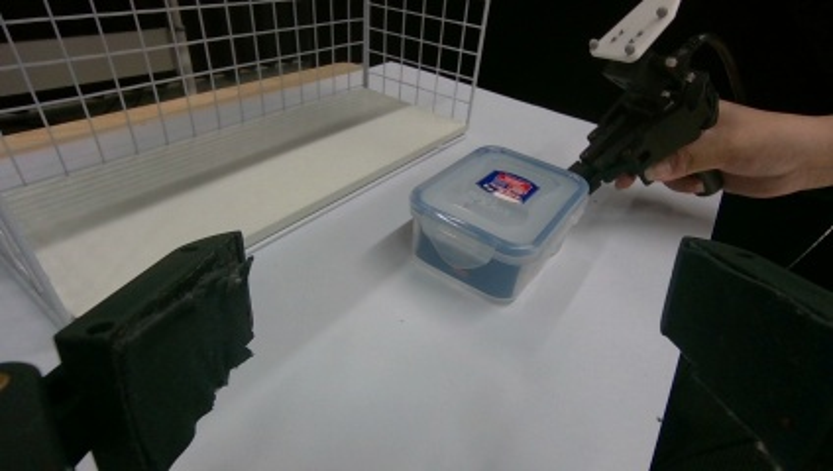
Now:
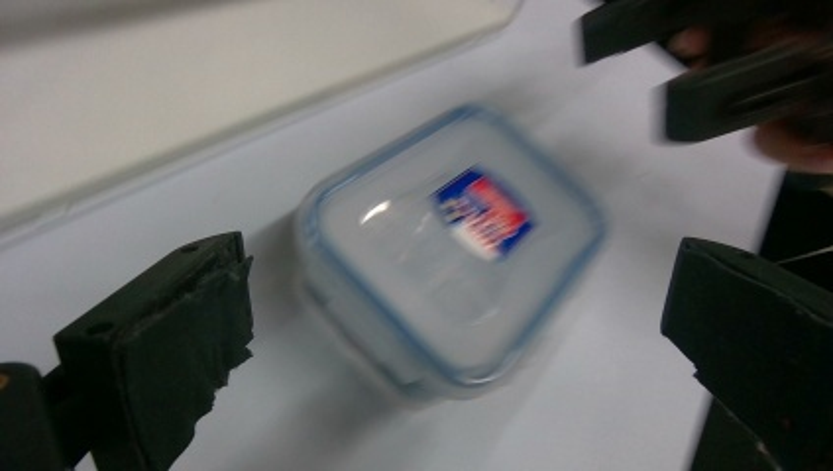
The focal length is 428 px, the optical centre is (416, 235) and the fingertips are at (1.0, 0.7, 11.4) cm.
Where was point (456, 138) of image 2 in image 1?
[483, 160]
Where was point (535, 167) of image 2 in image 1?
[530, 165]
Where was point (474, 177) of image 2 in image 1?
[497, 173]
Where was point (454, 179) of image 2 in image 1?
[487, 175]
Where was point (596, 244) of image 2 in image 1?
[578, 192]
